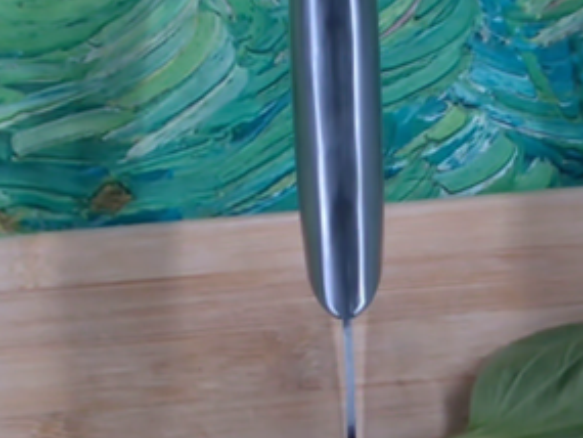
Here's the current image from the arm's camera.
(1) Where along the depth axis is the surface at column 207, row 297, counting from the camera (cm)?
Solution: Approximately 29.0 cm.
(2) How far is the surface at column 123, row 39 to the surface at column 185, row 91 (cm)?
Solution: Approximately 2.7 cm.
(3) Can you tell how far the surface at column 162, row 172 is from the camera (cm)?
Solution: Approximately 31.2 cm.
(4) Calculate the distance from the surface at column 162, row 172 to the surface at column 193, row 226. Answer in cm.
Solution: Approximately 2.8 cm.
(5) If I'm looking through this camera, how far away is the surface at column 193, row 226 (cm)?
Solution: Approximately 29.4 cm.
